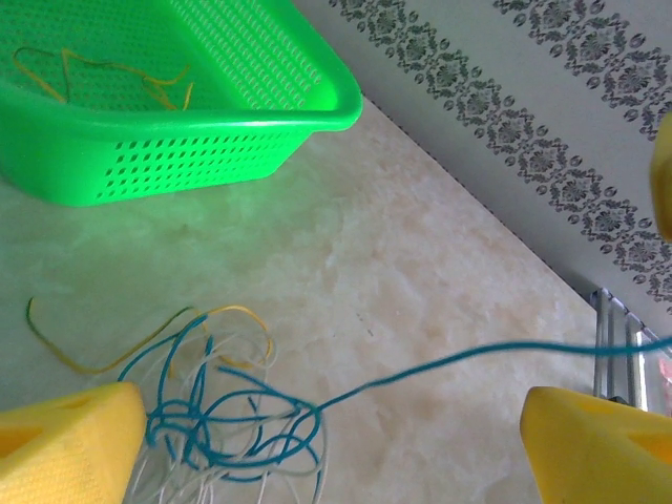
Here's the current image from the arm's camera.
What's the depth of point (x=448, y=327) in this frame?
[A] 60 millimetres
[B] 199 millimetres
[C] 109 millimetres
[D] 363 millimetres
[D]
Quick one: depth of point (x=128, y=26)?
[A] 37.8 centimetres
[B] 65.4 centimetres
[A]
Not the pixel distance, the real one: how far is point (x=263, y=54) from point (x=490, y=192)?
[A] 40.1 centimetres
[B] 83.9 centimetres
[A]
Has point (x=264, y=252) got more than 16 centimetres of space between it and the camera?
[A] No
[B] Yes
[B]
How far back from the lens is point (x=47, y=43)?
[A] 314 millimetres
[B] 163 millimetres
[A]
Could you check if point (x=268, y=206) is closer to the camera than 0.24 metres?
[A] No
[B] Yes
[A]
